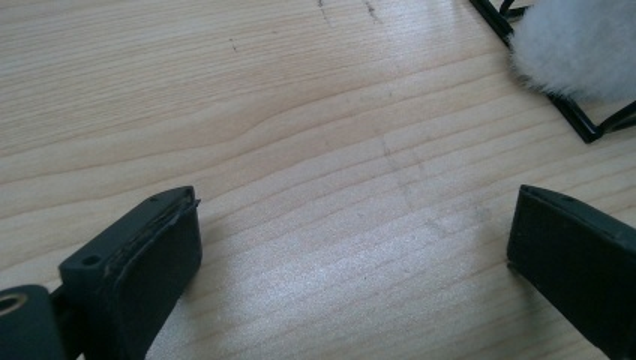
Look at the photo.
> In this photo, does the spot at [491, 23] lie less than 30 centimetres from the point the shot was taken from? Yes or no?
Yes.
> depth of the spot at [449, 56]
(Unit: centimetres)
13.6 centimetres, roughly.
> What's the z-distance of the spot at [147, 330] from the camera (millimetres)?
Roughly 65 millimetres.
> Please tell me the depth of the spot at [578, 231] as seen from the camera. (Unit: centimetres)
Its depth is about 6.6 centimetres.
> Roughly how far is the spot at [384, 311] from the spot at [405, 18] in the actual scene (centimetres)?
Estimated: 12.4 centimetres.
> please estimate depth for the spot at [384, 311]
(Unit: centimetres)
Looks like 9.5 centimetres.
